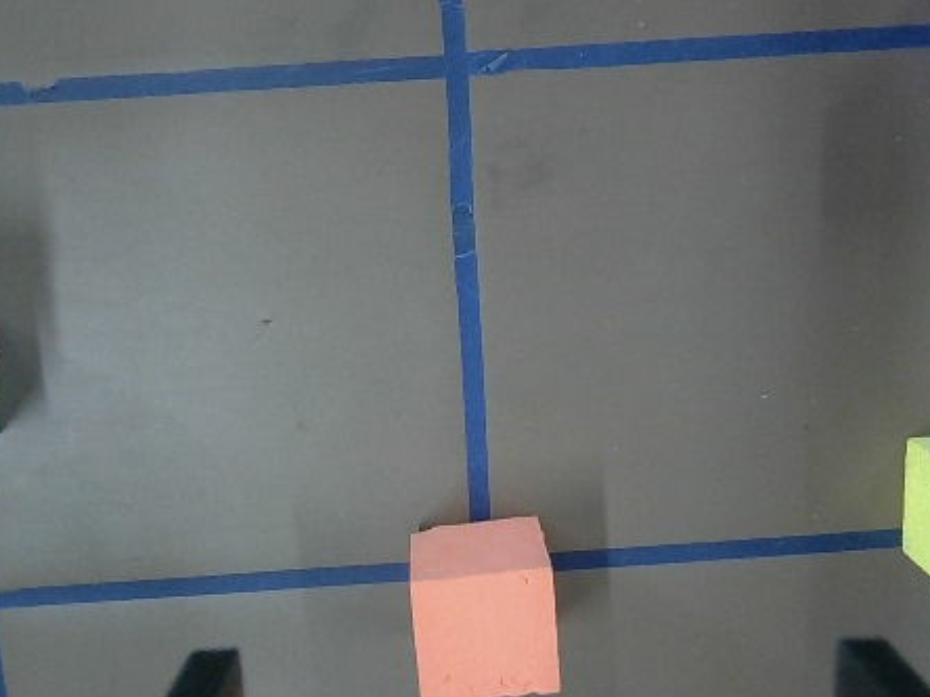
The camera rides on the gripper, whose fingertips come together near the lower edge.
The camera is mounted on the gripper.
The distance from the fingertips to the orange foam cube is 0.26 meters.
